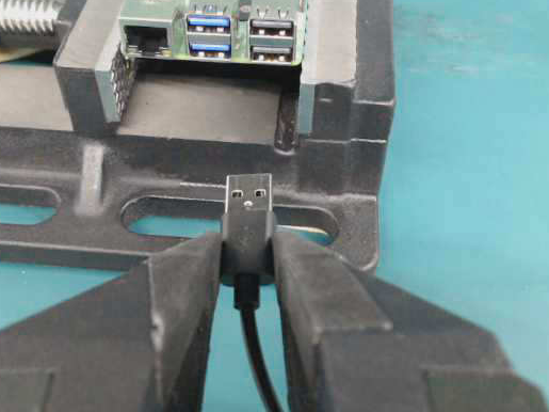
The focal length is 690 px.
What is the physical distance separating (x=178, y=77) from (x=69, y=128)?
43 mm

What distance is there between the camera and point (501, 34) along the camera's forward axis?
32.2 centimetres

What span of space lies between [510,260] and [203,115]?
113 mm

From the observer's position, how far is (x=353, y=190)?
0.779ft

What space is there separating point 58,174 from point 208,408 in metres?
0.101

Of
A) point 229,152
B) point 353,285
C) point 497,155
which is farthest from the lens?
point 497,155

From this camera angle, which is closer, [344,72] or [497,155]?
[344,72]

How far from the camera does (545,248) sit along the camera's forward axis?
0.236m

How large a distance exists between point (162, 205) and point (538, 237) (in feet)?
0.426

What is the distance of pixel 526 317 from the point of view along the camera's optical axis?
0.712ft

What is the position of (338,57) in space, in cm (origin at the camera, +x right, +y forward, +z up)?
(2.0, 21.4, 4.6)

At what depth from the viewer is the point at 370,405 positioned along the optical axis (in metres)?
0.072

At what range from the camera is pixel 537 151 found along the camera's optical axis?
0.270m

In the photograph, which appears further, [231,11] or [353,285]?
[231,11]

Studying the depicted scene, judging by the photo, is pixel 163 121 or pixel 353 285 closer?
pixel 353 285

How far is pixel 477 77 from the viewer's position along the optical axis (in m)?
0.300

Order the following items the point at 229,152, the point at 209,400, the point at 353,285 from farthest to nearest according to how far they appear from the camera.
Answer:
1. the point at 229,152
2. the point at 209,400
3. the point at 353,285

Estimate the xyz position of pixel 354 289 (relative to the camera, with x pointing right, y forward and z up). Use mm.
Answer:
(12, 104, -13)

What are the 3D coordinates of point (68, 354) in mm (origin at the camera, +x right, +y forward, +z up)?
(-24, 79, -17)

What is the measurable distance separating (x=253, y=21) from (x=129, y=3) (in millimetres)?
38

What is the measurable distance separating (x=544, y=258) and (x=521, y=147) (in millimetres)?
55

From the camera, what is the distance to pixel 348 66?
211 mm

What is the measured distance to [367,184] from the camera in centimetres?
23.6
